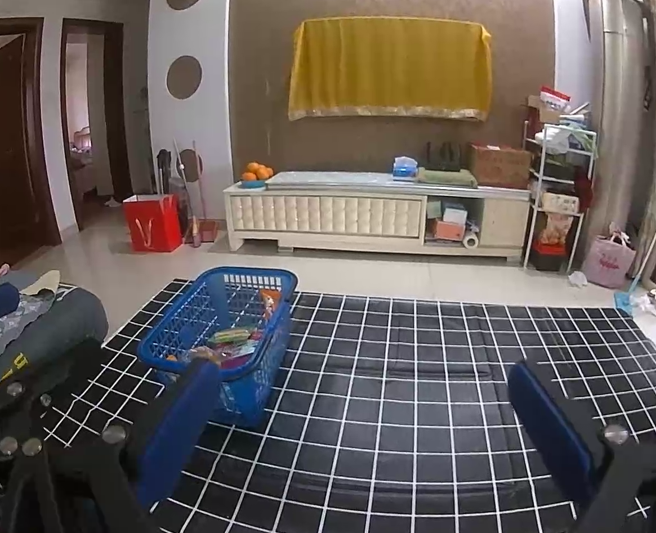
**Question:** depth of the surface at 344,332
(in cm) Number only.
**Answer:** 62.8

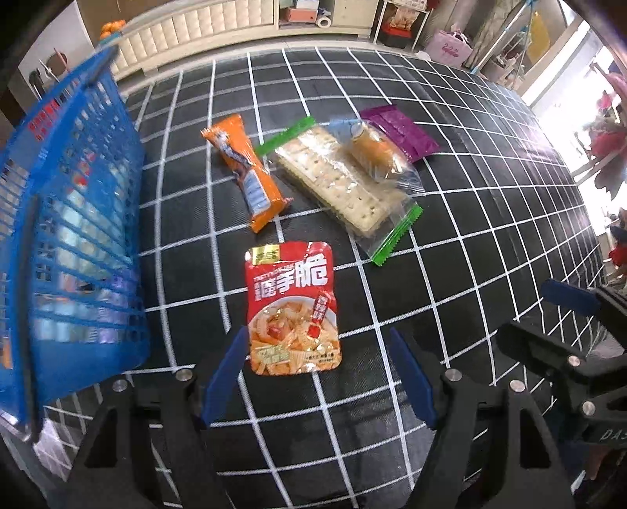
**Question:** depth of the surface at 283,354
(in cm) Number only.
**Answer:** 14.6

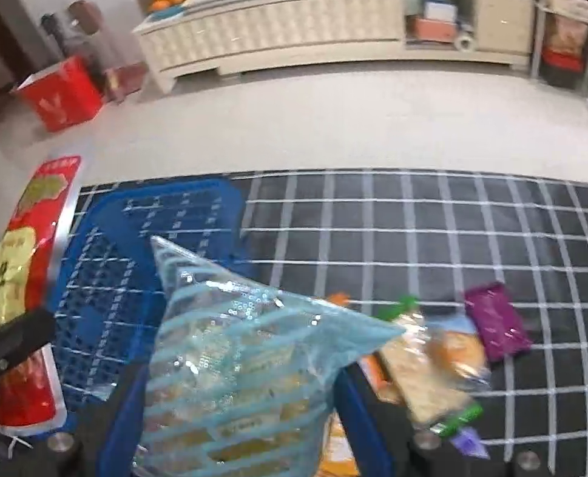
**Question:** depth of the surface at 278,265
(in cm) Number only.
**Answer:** 41.2

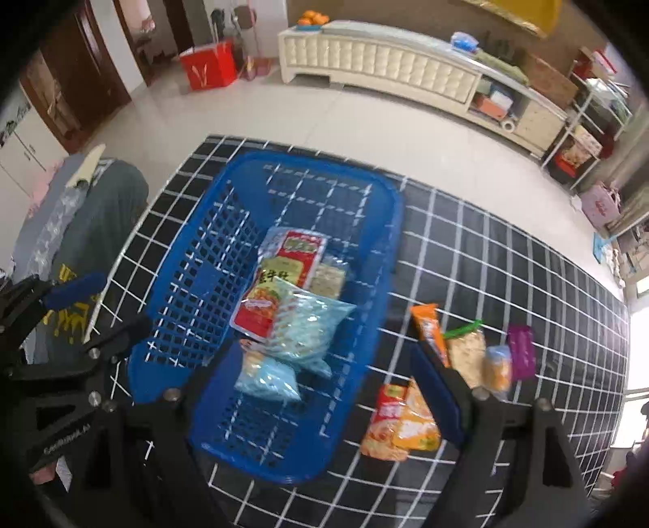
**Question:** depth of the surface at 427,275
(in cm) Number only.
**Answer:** 30.4

